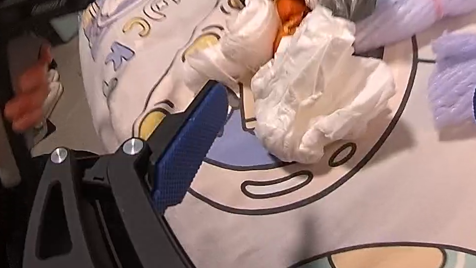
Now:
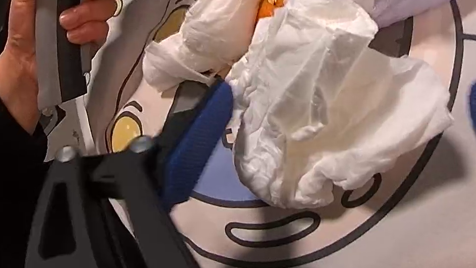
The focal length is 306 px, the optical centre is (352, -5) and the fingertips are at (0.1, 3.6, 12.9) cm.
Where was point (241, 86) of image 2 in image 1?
[267, 80]
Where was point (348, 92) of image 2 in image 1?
[337, 78]
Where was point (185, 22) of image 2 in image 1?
[222, 38]
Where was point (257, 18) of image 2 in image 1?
[277, 39]
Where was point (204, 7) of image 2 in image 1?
[242, 25]
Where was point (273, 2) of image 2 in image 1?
[287, 31]
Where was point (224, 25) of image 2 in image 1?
[256, 39]
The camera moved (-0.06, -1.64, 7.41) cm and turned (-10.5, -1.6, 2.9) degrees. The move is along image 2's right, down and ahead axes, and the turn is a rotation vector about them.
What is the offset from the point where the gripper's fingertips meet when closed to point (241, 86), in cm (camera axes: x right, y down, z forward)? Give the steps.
Match in image 1: (267, 80)
Lens distortion: large, but it mostly cancels out here
With the camera's turn undone = (267, 80) rotated by (10.5, 1.6, -2.9) degrees = (282, 25)
Parallax in y = 25 - 86 = -61 px
Pixels from centre = 25 - (-5) = 30 px
Depth = (focal length * move down - pixels from centre * move ahead) / parallax = (306 * (-1.64) - 30 * 7.41) / (-61) = (-501.84 - 222.3) / (-61) = -724.14 / (-61) = 11.9 cm
Right of the camera ≈ -4.7 cm
Down from the camera ≈ 3.9 cm
Offset = (right, down, depth) - fingertips = (-4.7, 3.9, 11.9) - (0.1, 3.6, 12.9) = (-4.8, 0.3, -1.0) cm
Between the fingers? maybe
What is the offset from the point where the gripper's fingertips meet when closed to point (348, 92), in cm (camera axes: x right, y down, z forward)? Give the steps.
Match in image 1: (337, 78)
Lens distortion: small
With the camera's turn undone = (337, 78) rotated by (10.5, 1.6, -2.9) degrees = (349, 20)
Parallax in y = 20 - 92 = -72 px
Pixels from centre = 20 - (-5) = 25 px
Depth = (focal length * move down - pixels from centre * move ahead) / parallax = (306 * (-1.64) - 25 * 7.41) / (-72) = (-501.84 - 185.25) / (-72) = -687.09 / (-72) = 9.5 cm
Right of the camera ≈ -0.1 cm
Down from the camera ≈ 3.2 cm
Offset = (right, down, depth) - fingertips = (-0.1, 3.2, 9.5) - (0.1, 3.6, 12.9) = (-0.2, -0.4, -3.4) cm
Between the fingers? maybe
